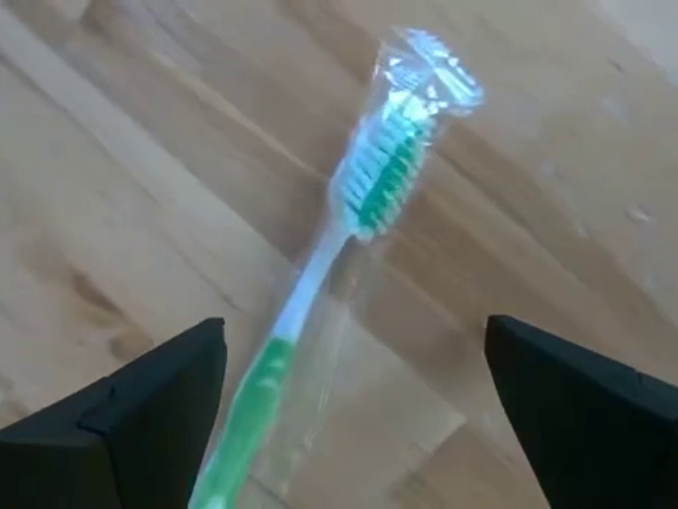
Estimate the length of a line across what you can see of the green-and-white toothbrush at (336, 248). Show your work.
Actual span ~ 12.0 cm
Endpoints: (205, 466), (441, 77)
Span in pixels = sqrt((441 - 205)**2 + (466 - 77)**2) = 455 px
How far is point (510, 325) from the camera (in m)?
0.099
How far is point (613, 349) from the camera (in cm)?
10.9
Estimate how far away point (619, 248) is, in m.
0.105
